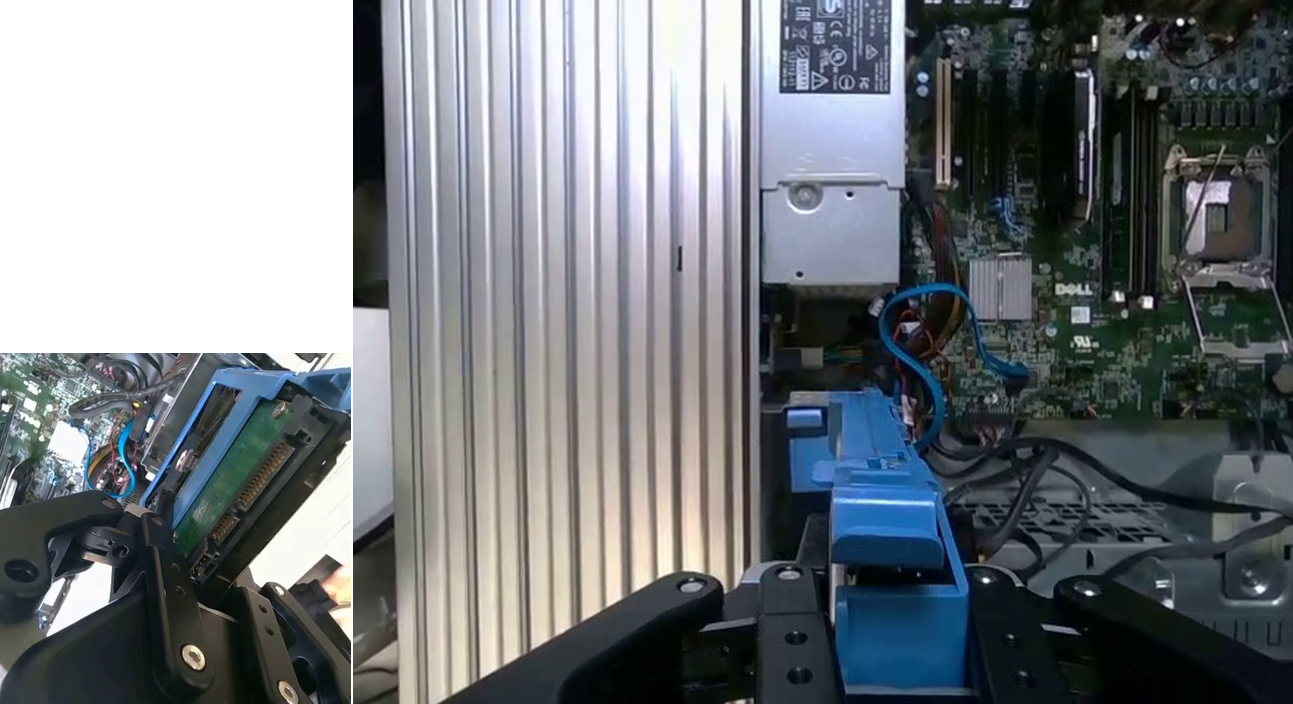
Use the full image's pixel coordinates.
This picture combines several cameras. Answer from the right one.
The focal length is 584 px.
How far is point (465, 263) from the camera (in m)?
0.421
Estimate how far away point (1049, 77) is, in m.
0.396
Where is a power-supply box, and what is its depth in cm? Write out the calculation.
Pixel: (832, 149)
Opposite edges: (763, 143), (904, 143)
Apparent size = 904 - 763 = 141 px
Physical size: about 6.4 cm
Distance = focal length * physical size / apparent size = 584 * 6.4 / 141 = 26.5 cm
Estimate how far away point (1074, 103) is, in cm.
34.0
